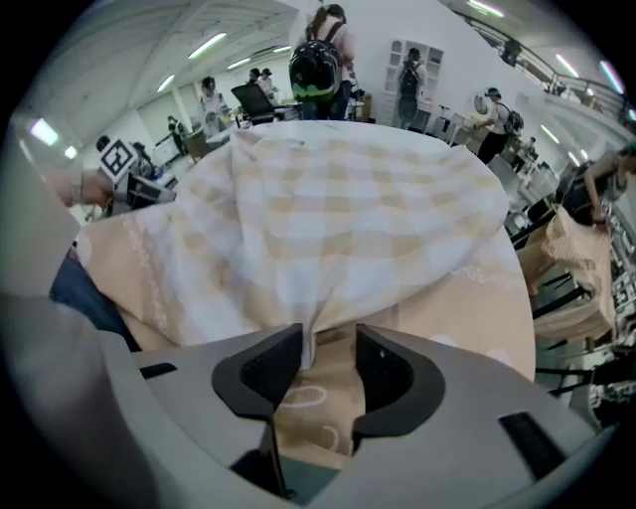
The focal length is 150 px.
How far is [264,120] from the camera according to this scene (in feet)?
3.480

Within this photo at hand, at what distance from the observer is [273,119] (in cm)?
106.9

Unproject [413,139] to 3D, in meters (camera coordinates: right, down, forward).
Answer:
(0.262, -0.342, 0.347)

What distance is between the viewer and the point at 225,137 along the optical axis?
130.4 cm

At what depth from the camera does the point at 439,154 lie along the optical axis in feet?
1.001

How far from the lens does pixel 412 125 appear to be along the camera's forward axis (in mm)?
2303

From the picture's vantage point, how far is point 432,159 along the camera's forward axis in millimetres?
294

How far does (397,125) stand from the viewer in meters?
2.018

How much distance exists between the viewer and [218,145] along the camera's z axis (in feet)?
4.442

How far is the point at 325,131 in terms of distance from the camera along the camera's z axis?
37.0cm
